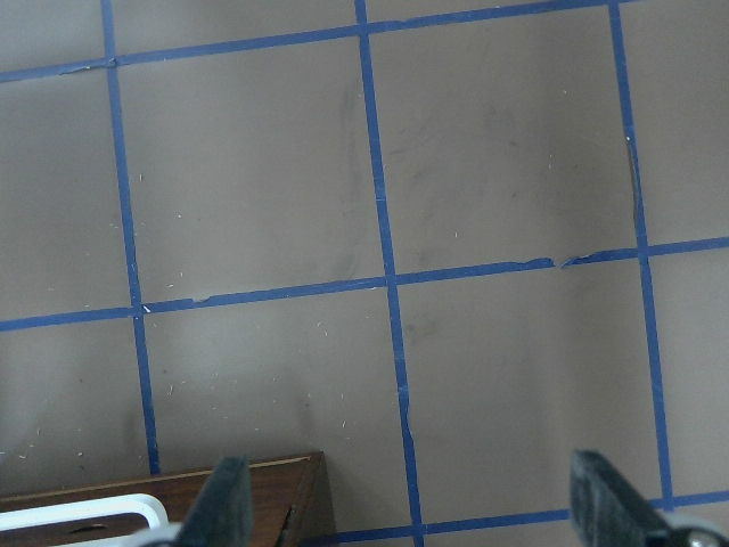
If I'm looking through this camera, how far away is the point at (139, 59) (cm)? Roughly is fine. 50 cm.
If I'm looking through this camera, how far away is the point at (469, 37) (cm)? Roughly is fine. 49 cm.
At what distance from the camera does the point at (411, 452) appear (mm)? 496 mm.
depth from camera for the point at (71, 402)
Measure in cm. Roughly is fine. 50 cm.
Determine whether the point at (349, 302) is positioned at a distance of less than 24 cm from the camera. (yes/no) No.
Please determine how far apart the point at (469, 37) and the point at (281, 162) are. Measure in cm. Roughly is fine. 21 cm.
